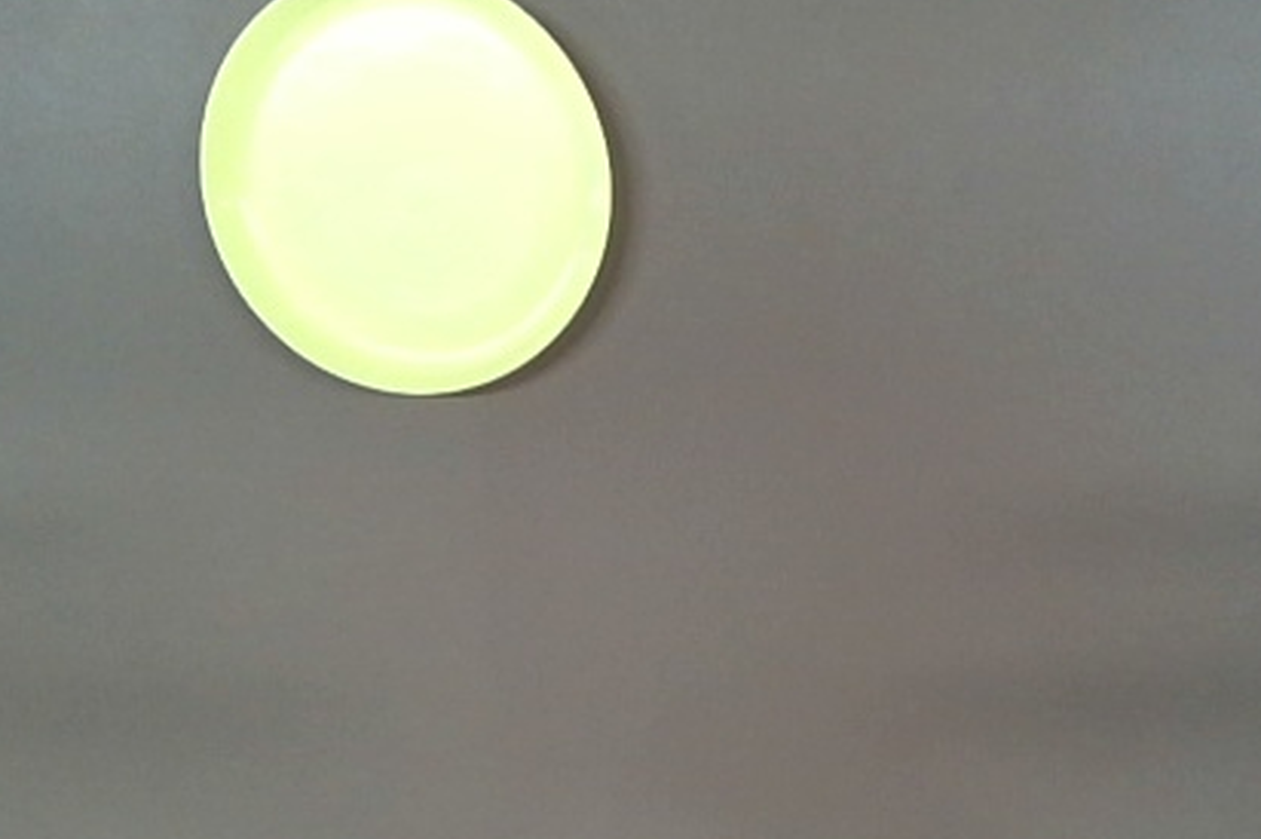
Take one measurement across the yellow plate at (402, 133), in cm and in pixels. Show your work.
Physical span ≈ 18.3 cm
Edge pixels: (228, 265), (582, 89)
Span in pixels = √((582 − 228)² + (265 − 89)²) = 395 px
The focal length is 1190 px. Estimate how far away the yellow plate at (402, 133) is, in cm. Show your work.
Distance = focal length × physical span / span in pixels = 1190 × 18.3 / 395 = 55.1 cm
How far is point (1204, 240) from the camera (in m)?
0.551
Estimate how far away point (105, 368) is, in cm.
57.4
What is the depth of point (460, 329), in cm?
56.2
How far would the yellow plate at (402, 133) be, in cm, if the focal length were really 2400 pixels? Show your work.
Distance = focal length × physical span / span in pixels = 2400 × 18.3 / 395 = 111.2 cm
